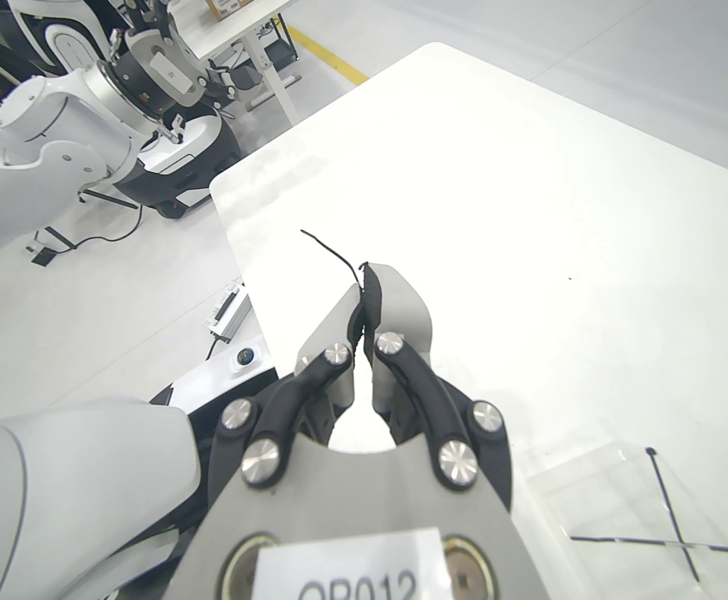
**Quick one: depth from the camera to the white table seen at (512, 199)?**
35.0 cm

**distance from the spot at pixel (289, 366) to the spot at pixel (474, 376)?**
22.6 cm

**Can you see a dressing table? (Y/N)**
N

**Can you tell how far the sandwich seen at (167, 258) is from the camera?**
I can't answer that: there isn't a sandwich in the photo.

